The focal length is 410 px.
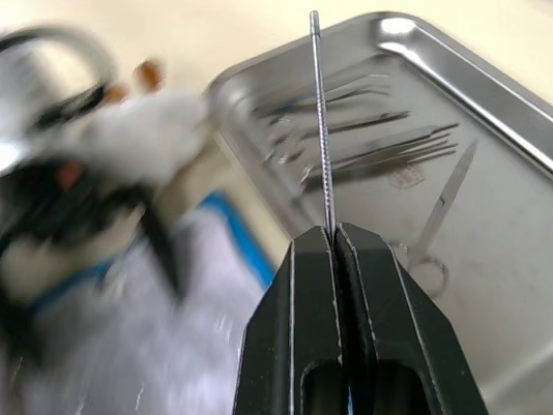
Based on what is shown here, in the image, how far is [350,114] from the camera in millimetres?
319

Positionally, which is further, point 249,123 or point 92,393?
point 249,123

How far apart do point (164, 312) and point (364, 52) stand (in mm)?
271

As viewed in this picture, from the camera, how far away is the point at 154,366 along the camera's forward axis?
0.218 metres

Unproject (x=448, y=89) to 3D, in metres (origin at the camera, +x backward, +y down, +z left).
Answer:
(-0.328, -0.097, -0.142)

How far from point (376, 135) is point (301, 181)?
7.1 cm

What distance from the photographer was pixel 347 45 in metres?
0.351

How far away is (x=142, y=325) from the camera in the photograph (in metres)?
0.231

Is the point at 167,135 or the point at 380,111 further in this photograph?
the point at 380,111

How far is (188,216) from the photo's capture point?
0.269 m

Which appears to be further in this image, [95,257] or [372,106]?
[372,106]

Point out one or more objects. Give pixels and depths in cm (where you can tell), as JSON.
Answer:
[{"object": "shiny steel tray", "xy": [540, 131], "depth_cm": 27.9}, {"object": "thin silvery metal instrument", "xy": [320, 121]}]

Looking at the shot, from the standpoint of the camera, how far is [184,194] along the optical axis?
11.09 inches

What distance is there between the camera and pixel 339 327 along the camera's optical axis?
0.060 metres

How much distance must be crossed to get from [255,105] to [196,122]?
0.171 ft

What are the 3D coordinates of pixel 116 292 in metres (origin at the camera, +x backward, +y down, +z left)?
(-0.243, 0.050, 0.094)

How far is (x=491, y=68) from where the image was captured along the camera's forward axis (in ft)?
1.004

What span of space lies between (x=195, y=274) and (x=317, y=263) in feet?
0.608
